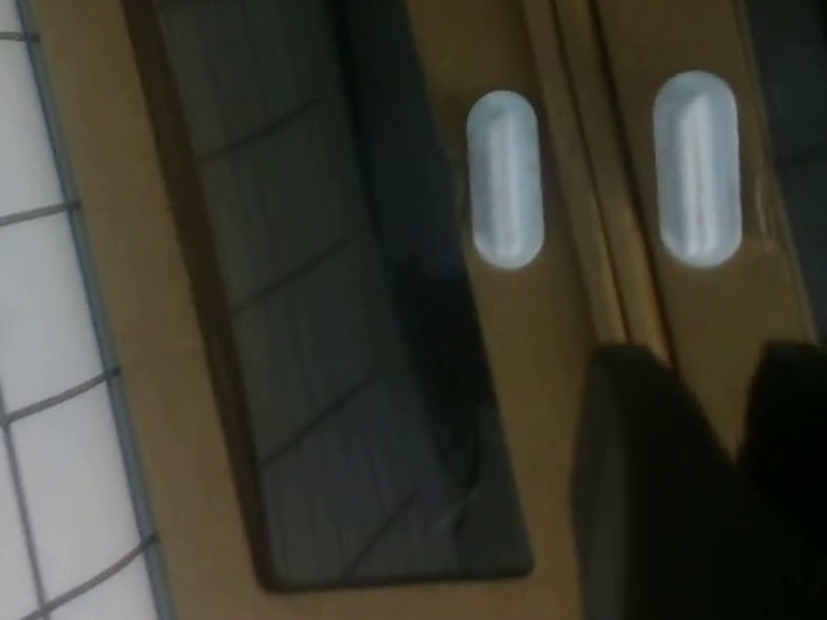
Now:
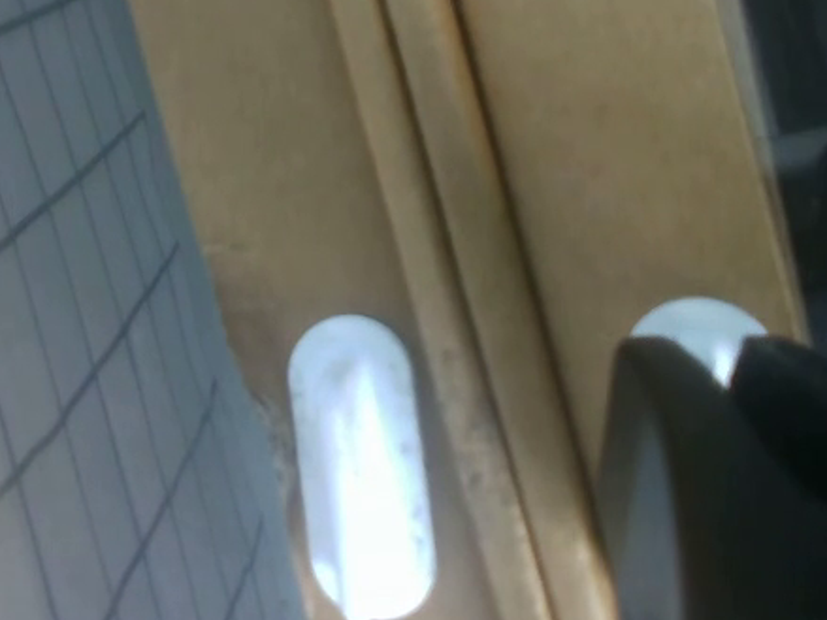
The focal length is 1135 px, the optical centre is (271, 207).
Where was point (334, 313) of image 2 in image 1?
[494, 90]
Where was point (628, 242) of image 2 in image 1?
[660, 42]
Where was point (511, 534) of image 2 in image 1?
[588, 211]
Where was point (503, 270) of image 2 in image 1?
[591, 60]
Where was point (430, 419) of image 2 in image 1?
[546, 148]
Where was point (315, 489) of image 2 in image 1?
[478, 189]
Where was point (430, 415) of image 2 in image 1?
[546, 146]
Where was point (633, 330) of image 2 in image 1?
[661, 90]
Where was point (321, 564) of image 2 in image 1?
[479, 233]
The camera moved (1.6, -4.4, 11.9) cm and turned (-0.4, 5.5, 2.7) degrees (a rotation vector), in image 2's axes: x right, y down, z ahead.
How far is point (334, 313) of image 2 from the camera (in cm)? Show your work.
In image 1: (494, 90)
Lens distortion: small
Without the rotation = (494, 90) rotated by (0.4, -5.5, -2.7) degrees = (377, 76)
Disparity in y = 76 - 313 = -237 px
Pixels from centre = 76 - 207 = -131 px
Depth = (focal length * move down - pixels from centre * move ahead) / disparity = (1135 * (-4.4) - (-131) * 11.9) / (-237) = (-4994 - (-1558.9)) / (-237) = -3435.1 / (-237) = 14.5 cm
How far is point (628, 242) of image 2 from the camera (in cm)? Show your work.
In image 1: (660, 42)
Lens distortion: small
Without the rotation = (660, 42) rotated by (0.4, -5.5, -2.7) degrees = (534, 23)
Disparity in y = 23 - 242 = -219 px
Pixels from centre = 23 - 207 = -184 px
Depth = (focal length * move down - pixels from centre * move ahead) / disparity = (1135 * (-4.4) - (-184) * 11.9) / (-219) = (-4994 - (-2189.6)) / (-219) = -2804.4 / (-219) = 12.8 cm
